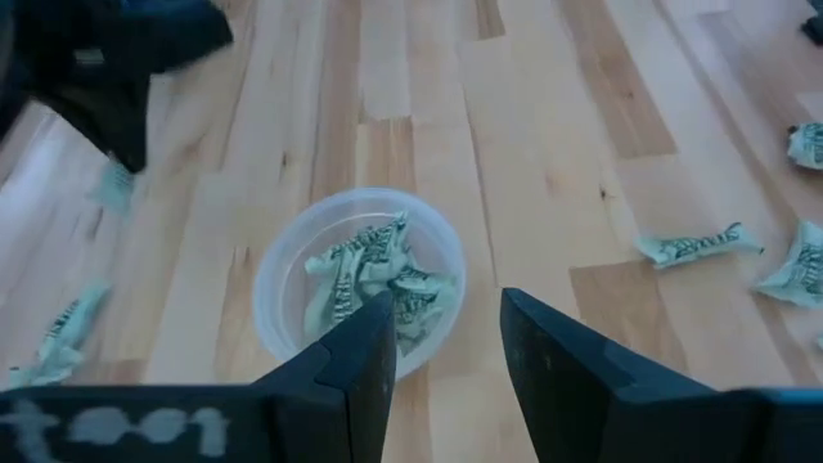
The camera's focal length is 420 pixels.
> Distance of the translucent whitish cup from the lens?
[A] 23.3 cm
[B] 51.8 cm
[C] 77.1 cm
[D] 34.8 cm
A
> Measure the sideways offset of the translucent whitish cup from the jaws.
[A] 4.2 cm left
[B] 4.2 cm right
A
